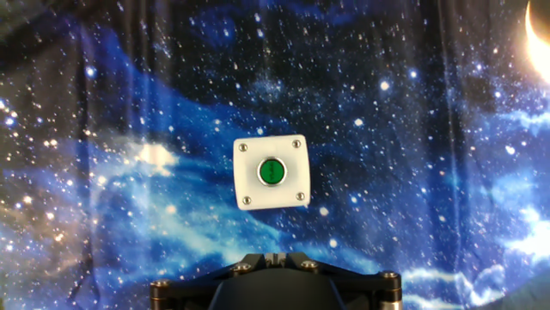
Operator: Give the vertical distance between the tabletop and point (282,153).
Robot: 72 mm
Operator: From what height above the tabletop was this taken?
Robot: 446 mm
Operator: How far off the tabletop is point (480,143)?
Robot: 0 mm
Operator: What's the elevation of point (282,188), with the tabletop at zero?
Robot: 70 mm
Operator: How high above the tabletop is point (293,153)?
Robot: 71 mm
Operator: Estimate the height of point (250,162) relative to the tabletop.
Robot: 72 mm
